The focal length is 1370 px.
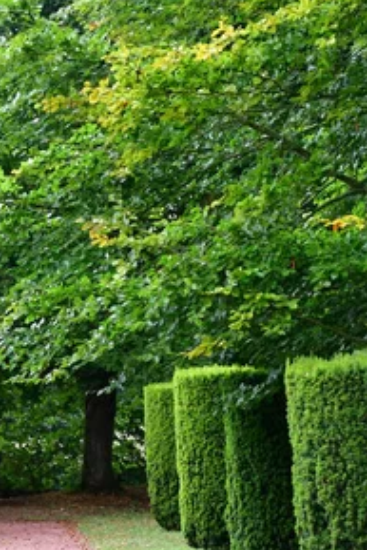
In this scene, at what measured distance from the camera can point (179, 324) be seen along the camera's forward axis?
11.3 m

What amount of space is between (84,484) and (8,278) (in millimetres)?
7941

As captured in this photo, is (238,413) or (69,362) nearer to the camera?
(69,362)

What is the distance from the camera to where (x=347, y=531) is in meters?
10.8

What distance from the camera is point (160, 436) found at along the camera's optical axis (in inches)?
897

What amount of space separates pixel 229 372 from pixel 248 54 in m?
7.06

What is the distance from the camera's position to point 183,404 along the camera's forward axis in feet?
62.2

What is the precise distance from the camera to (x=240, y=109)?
33.1 feet

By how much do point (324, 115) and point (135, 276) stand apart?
7.45 ft

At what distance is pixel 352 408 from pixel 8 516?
51.6ft

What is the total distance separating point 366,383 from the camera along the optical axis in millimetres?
10812

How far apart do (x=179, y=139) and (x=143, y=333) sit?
247cm

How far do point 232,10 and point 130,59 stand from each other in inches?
45.4

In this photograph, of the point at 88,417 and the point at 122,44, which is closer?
the point at 122,44

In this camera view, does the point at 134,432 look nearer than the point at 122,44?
No

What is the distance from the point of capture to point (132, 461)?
1264 inches

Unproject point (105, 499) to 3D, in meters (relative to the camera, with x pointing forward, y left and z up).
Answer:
(28.37, 1.61, -4.63)

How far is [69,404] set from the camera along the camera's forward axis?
99.9 ft

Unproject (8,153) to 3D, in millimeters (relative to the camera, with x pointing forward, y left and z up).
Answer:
(14050, 1789, 1245)

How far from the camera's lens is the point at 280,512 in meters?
14.0

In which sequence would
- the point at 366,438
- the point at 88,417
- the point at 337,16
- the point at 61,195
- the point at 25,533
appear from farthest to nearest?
the point at 88,417
the point at 25,533
the point at 61,195
the point at 366,438
the point at 337,16

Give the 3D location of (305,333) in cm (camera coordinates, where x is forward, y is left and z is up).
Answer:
(1144, -101, -49)

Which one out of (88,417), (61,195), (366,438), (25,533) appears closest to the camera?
(366,438)
